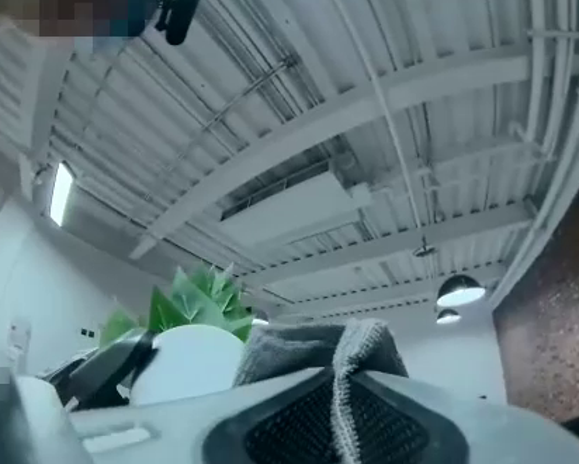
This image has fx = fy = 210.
Question: How far does the camera sit from the spot at pixel x=300, y=217 (centimeters)?
Answer: 214 cm.

Question: I'd like the distance from the camera to the spot at pixel x=364, y=114. I need it in centimeters.
Answer: 126 cm.

Question: I want the depth gap: how far behind the spot at pixel x=465, y=99 is the spot at pixel x=516, y=295 (centimeters)?
Answer: 108 cm.

Question: Determine whether the spot at pixel x=479, y=288 is positioned at a distance of less than 350 cm from the camera. (yes/no)
Answer: Yes.

Question: Depth of the spot at pixel x=342, y=256 from the viewer (centimeters)?
Answer: 302 cm.

